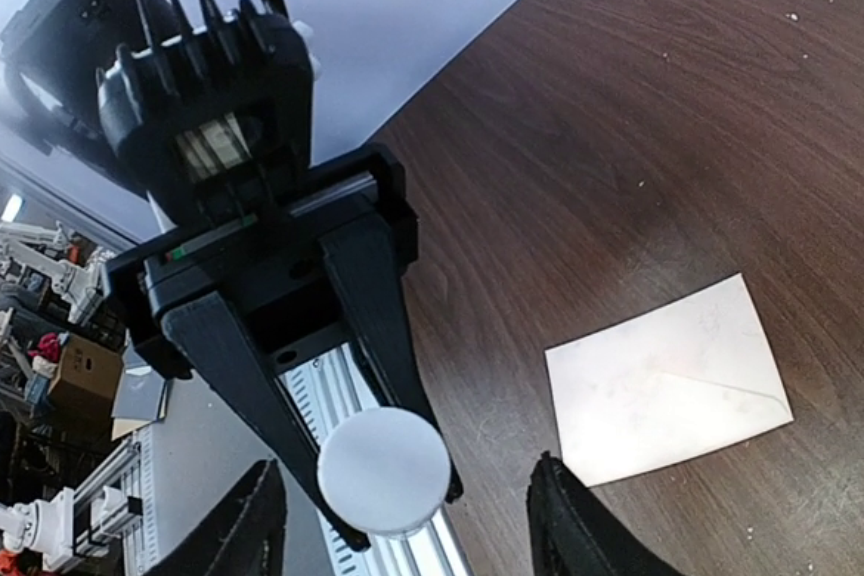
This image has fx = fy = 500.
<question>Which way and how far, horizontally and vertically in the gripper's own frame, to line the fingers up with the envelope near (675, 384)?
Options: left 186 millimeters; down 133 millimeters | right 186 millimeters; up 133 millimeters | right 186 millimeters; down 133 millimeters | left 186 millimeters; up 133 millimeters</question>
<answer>right 186 millimeters; down 133 millimeters</answer>
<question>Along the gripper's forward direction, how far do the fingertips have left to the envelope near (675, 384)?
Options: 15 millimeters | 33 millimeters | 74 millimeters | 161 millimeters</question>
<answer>161 millimeters</answer>
